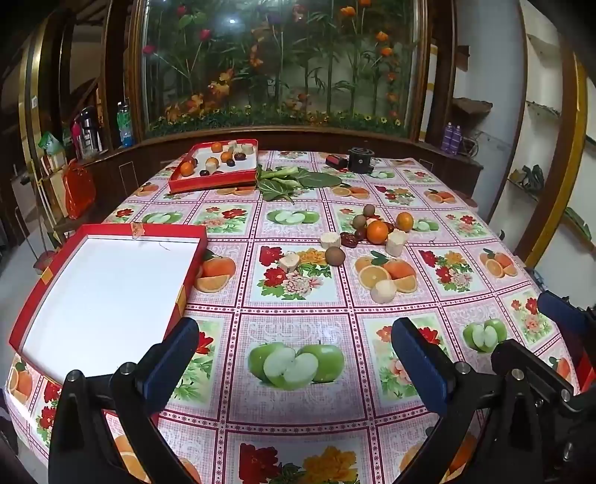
[request] Say the depth of the loose fruits located at (373, 231). Use centimetres.
[reply] 31.9 centimeters
[request] Work out how far the counter located at (298, 298) is from the camera's viewpoint. Use centimetres.
[reply] 25.1 centimeters
[request] Where along the depth axis is the point at (129, 243), counting from the camera? Use centimetres.
[reply] 29.7 centimeters
[request] Which is the more faraway one, the point at (352, 433) or the empty red tray located at (111, 298)?
[reply] The empty red tray located at (111, 298)
[request] Measure the straight-line distance from the loose fruits located at (373, 231) to the point at (458, 111). Use centimetres.
[reply] 158.0 centimeters
